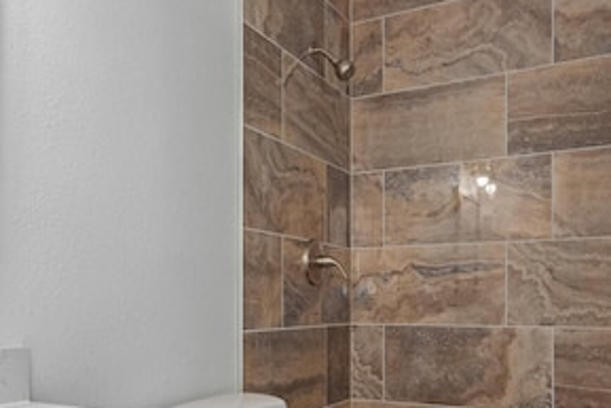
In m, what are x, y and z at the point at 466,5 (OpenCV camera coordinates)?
(0.56, -0.69, 2.52)

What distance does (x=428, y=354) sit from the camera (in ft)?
7.79

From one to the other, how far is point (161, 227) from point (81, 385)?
0.44 metres

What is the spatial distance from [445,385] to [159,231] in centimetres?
128

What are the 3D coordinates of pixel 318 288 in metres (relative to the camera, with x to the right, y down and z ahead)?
(0.04, 0.30, 2.27)

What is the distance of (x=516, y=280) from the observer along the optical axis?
2.29m

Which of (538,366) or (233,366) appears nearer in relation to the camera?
(233,366)

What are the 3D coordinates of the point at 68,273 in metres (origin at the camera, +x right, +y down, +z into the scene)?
(-0.48, 0.14, 1.29)

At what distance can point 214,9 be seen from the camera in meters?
1.87

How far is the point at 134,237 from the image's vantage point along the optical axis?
1.48 m

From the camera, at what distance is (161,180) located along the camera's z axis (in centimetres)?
159

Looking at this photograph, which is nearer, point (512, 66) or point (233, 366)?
point (233, 366)

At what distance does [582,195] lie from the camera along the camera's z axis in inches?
88.2

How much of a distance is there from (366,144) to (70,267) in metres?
1.53

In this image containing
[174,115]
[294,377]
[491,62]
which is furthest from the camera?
[491,62]

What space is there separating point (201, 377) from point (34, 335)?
1.85 feet

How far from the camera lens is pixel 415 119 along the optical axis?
253cm

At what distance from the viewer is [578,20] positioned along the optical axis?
2344mm

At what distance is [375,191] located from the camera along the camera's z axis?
2562mm

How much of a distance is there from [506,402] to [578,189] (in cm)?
74

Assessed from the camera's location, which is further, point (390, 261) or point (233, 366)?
point (390, 261)

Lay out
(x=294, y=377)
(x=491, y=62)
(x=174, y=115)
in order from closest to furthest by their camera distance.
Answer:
(x=174, y=115), (x=294, y=377), (x=491, y=62)

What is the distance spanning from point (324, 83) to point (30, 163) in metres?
1.38
